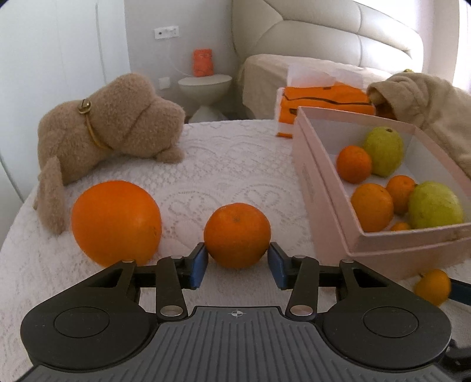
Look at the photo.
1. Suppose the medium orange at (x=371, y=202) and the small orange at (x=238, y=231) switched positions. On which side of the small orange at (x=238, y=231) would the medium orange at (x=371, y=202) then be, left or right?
left
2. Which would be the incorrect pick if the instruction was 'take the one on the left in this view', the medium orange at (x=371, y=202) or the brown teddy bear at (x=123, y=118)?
the medium orange
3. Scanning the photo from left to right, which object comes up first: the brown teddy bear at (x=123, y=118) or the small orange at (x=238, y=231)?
the brown teddy bear
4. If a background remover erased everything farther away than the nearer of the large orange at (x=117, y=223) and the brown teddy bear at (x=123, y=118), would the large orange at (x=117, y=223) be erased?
no
